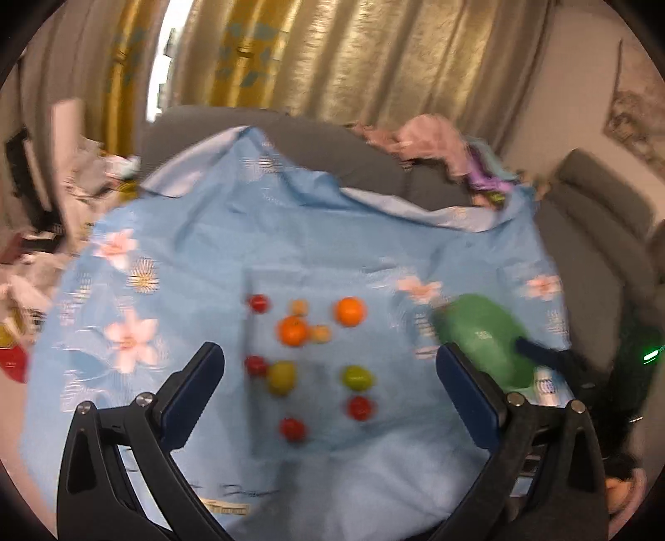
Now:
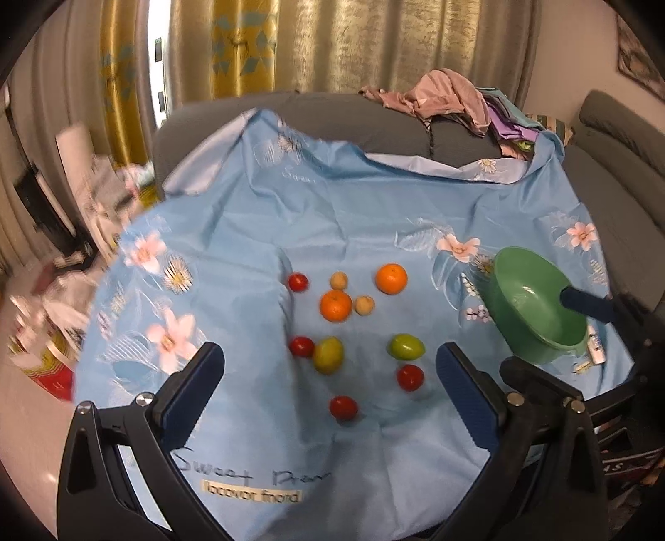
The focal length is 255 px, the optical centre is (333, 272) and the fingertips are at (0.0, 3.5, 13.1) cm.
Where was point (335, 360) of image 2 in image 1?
[288, 383]
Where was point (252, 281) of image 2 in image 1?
[216, 295]
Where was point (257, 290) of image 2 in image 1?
[219, 305]
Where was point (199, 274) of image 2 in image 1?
[165, 278]
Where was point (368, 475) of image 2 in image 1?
[315, 496]
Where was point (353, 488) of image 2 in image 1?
[299, 507]
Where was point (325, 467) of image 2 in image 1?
[273, 485]
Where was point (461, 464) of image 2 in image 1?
[407, 492]
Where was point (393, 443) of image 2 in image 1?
[341, 468]
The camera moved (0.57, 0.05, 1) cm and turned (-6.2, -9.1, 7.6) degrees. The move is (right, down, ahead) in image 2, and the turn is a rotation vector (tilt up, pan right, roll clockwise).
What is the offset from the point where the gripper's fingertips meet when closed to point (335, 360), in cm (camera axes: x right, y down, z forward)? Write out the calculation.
In image 1: (288, 383)
Lens distortion: small
Corrected for the turn = (288, 383) rotated by (6.2, 9.1, -7.6) degrees = (342, 353)
Shift in x = 342 - 335 = 7 px, too small to triangulate
Estimated depth ≈ 25.2 cm
Right of the camera ≈ 0.3 cm
Down from the camera ≈ 9.1 cm
Offset = (right, down, depth) - fingertips = (0.3, 9.1, 25.2) - (0.0, 3.5, 13.1) = (0.3, 5.6, 12.1) cm
Between the fingers? no
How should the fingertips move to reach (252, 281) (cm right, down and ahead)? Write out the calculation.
In image 1: (216, 295)
Lens distortion: too large to triangulate
Estimated depth ≈ 30.9 cm
Right of the camera ≈ -10.1 cm
Down from the camera ≈ 1.1 cm
Offset = (right, down, depth) - fingertips = (-10.1, 1.1, 30.9) - (0.0, 3.5, 13.1) = (-10.1, -2.4, 17.8) cm
Between the fingers? no
